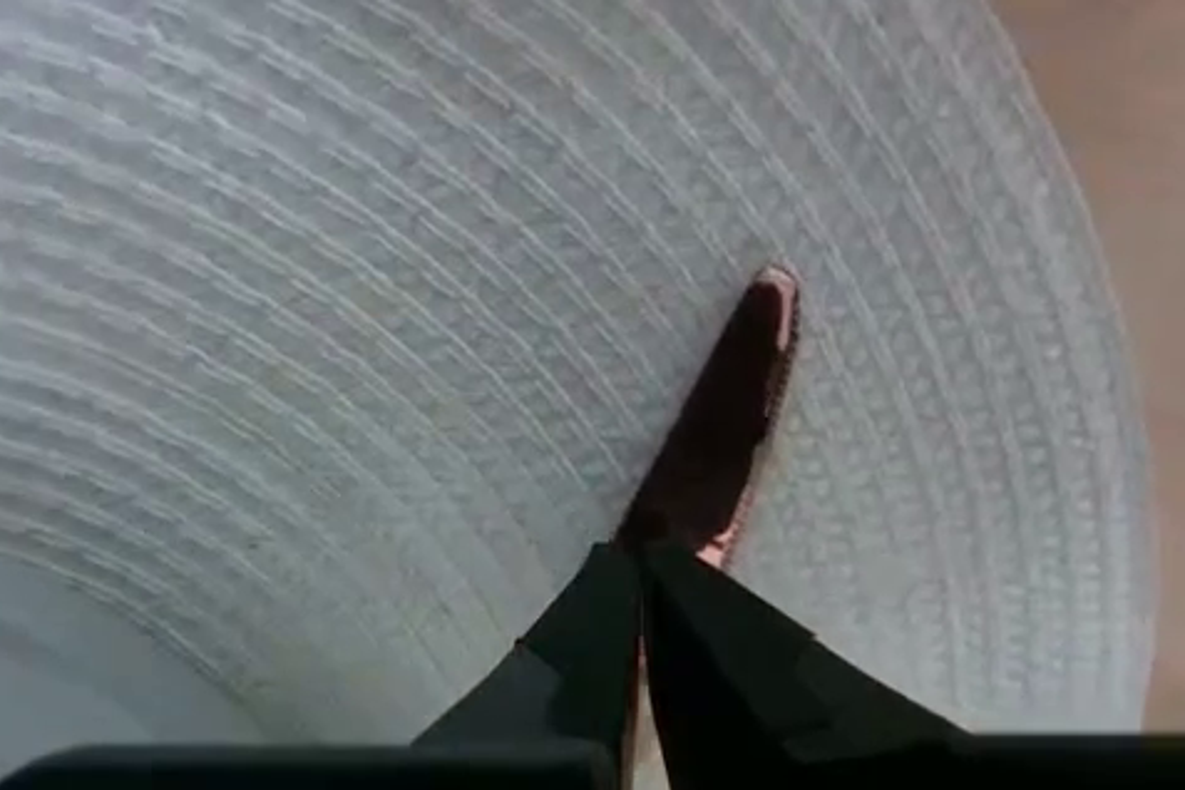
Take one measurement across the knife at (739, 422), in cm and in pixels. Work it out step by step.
Real size ≈ 1.3 cm
Endpoints: (688, 395), (771, 439)
Size in pixels = √((771 - 688)² + (439 - 395)²) = 94 px
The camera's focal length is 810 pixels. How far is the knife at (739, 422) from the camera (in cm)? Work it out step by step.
Depth = focal length × real size / size in pixels = 810 × 1.3 / 94 = 11.2 cm
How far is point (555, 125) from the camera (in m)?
0.096
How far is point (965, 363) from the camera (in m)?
0.108
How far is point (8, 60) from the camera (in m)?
0.092
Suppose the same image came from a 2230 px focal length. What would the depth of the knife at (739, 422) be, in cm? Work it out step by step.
Depth = focal length × real size / size in pixels = 2230 × 1.3 / 94 = 30.8 cm
